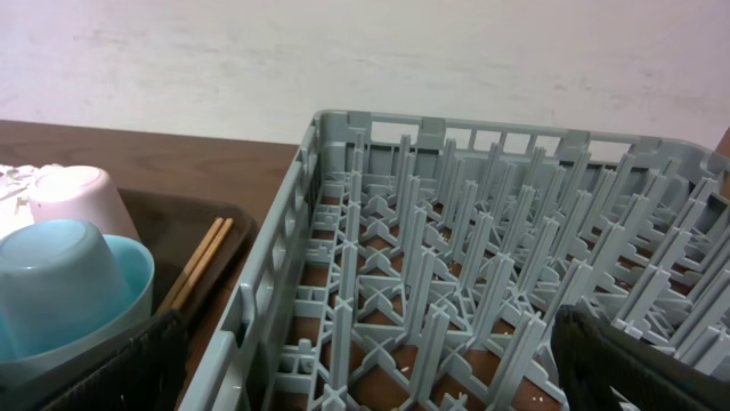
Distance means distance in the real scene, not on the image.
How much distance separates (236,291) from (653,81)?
2.045 feet

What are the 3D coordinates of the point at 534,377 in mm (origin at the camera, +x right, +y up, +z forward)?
(125, -125, 265)

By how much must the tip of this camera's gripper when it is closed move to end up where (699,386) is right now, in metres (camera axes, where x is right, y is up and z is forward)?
(0.055, 0.005, -0.035)

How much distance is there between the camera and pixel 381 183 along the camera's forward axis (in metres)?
0.485

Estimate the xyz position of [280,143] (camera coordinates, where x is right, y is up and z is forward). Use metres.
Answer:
(-0.135, 0.100, 0.611)

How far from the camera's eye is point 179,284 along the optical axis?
0.321m

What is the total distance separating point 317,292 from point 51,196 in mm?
219

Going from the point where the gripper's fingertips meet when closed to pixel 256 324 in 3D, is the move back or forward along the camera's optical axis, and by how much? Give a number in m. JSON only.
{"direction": "forward", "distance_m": 0.115}

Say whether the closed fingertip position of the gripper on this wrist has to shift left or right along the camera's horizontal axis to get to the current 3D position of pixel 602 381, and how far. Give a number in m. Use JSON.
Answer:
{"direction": "right", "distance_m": 0.048}

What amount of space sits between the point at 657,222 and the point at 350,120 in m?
0.402

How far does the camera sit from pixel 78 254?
0.229 metres

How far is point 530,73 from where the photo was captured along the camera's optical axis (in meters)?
0.530

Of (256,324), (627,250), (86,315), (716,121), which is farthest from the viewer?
(716,121)

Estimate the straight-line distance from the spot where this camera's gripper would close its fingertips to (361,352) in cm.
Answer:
19.3

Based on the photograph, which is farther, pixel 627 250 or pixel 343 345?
pixel 627 250

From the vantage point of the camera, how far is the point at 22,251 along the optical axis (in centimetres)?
22.1

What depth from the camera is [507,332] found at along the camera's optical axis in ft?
0.977

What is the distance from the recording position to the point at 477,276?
1.115 ft

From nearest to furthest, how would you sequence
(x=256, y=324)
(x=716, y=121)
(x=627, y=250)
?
(x=256, y=324) → (x=627, y=250) → (x=716, y=121)

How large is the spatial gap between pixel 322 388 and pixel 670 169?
513mm

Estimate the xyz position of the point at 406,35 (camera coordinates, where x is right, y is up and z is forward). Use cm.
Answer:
(6.3, 23.4, 51.5)

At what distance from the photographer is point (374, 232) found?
0.392 meters

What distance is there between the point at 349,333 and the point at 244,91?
0.469m

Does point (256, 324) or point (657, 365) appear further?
point (256, 324)

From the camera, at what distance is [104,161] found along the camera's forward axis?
52.0 centimetres

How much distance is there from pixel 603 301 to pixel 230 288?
0.333 meters

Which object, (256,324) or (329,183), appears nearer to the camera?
(256,324)
